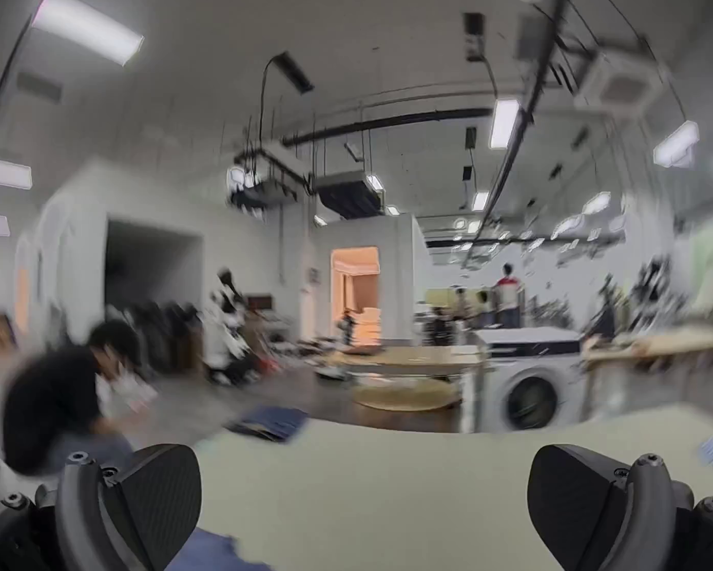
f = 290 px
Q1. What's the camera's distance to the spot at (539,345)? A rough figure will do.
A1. ~136 cm

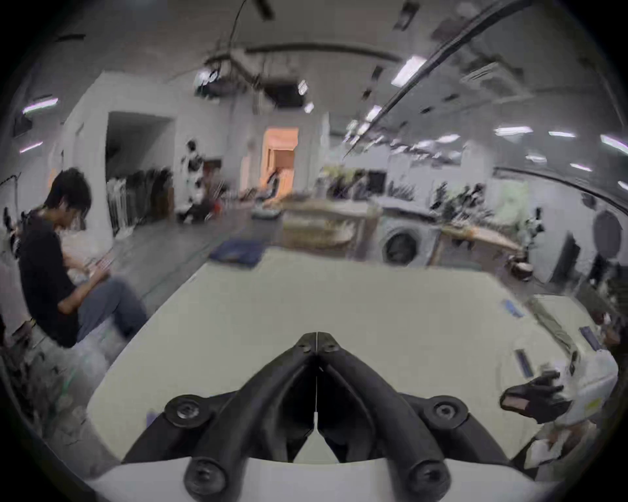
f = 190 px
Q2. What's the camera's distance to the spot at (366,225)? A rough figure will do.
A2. ~170 cm

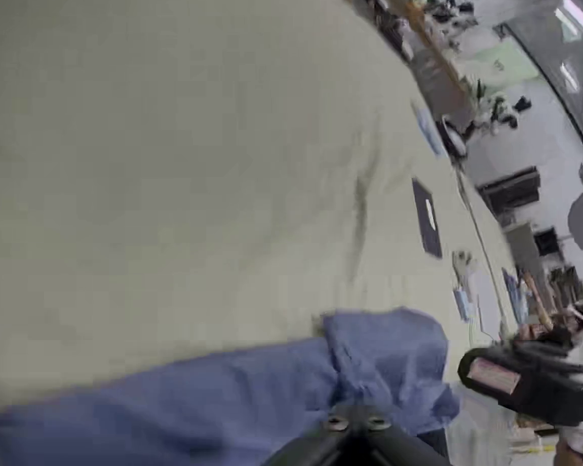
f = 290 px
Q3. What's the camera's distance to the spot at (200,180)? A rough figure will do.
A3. ~24 cm

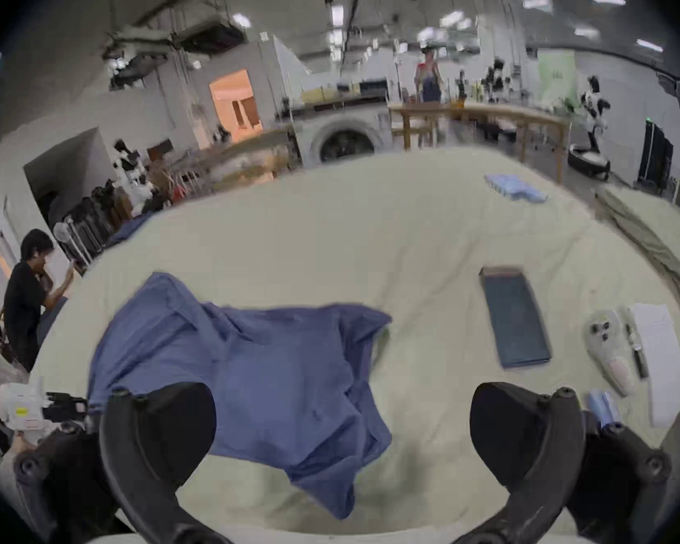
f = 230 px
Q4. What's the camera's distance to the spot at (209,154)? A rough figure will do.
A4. ~129 cm

